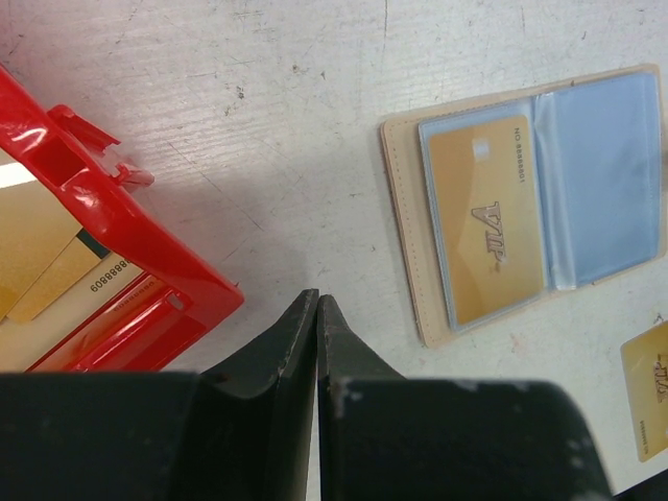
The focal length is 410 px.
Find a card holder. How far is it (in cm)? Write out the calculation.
Location: (590, 153)
Edges: (531, 95), (571, 289)
Span in the image = √((571 − 531)² + (289 − 95)²) = 198 px
Physical span ≈ 9.6 cm
Distance from the camera = focal length × physical span / span in the image = 410 × 9.6 / 198 = 19.9 cm
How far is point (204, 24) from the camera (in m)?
0.148
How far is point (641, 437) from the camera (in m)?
0.250
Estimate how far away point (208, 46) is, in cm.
15.0
